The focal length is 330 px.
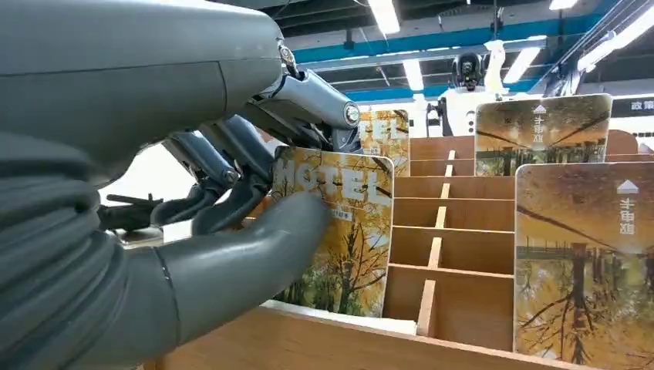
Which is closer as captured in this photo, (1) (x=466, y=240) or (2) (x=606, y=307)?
(2) (x=606, y=307)

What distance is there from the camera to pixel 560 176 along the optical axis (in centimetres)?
8.8

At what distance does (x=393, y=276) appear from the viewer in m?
0.11

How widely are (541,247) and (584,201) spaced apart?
1.6cm

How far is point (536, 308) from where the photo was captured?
0.09m

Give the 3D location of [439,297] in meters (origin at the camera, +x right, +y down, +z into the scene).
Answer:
(0.034, 0.034, 0.103)

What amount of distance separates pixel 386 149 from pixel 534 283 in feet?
0.31

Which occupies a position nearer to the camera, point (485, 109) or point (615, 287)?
point (615, 287)

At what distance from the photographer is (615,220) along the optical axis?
0.09 metres

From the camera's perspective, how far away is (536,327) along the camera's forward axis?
92 mm

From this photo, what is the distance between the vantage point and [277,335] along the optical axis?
96 mm

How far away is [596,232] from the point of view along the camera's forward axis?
0.09 m

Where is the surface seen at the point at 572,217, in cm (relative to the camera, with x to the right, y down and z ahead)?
(6.5, 0.8, 8.8)

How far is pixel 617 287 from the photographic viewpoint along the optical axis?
8.5 cm

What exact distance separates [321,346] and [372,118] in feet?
0.36

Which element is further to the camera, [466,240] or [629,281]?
[466,240]

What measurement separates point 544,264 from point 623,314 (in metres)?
0.02

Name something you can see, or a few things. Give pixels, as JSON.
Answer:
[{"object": "box", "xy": [432, 240]}, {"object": "card", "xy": [340, 232]}]
